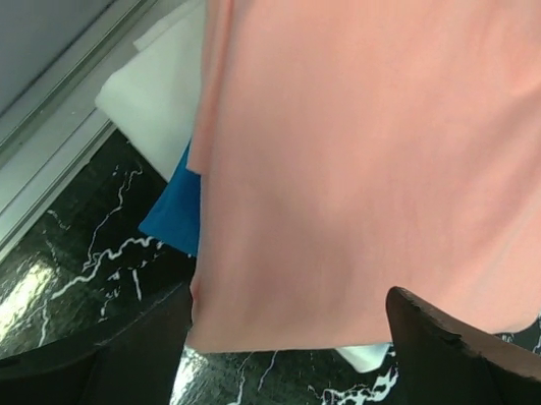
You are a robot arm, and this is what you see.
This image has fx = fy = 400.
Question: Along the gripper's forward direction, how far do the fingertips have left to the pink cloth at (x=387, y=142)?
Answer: 8.4 centimetres.

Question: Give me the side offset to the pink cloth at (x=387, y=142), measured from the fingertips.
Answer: 4.8 centimetres to the right.

